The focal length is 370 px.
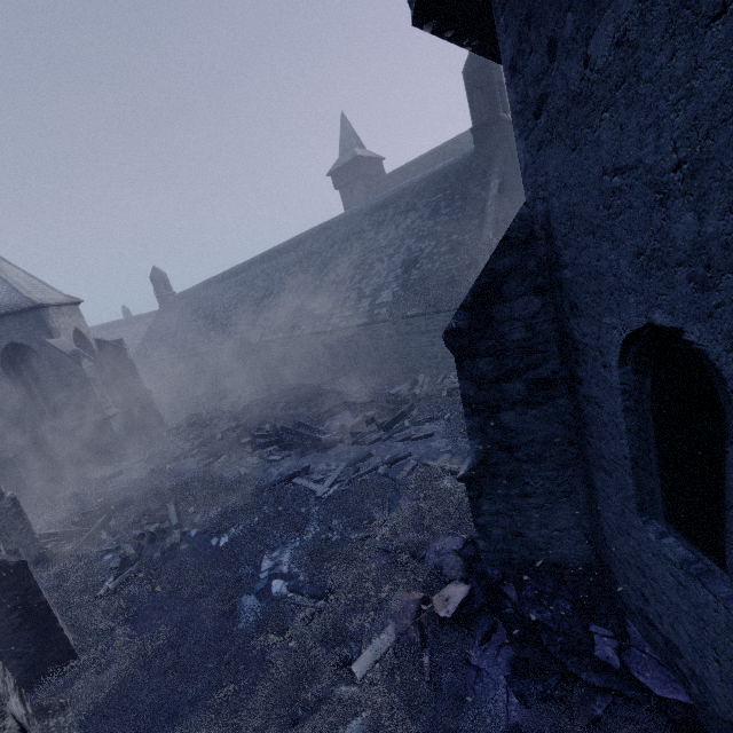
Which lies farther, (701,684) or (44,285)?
(44,285)

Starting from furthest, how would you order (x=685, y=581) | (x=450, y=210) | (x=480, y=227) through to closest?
(x=450, y=210)
(x=480, y=227)
(x=685, y=581)

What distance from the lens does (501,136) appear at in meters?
15.9

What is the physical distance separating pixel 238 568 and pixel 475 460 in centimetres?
541

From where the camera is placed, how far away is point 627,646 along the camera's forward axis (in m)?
3.90

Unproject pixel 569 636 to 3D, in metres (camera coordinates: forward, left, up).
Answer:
(4.00, -2.22, -2.95)

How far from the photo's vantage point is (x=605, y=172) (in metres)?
2.54

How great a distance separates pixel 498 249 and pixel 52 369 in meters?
19.2

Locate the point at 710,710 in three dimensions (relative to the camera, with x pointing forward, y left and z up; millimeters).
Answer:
(3070, -2883, -2883)

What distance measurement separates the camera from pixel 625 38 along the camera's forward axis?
2.08 metres

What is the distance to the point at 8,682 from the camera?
282 centimetres

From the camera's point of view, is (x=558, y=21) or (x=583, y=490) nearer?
(x=558, y=21)

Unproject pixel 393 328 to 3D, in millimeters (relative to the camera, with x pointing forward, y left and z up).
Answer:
(16375, -1203, 1714)

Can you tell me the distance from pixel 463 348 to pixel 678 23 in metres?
2.80

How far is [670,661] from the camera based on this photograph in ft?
11.5

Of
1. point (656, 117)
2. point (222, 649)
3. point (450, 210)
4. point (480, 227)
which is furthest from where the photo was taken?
point (450, 210)

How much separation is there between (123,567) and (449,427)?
8.63 metres

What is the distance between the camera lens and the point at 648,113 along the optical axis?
207cm

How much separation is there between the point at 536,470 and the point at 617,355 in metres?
1.84

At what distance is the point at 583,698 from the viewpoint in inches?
143

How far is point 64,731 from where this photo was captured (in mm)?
2818

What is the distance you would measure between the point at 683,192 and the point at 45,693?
9624 millimetres

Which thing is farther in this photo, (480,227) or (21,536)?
(480,227)
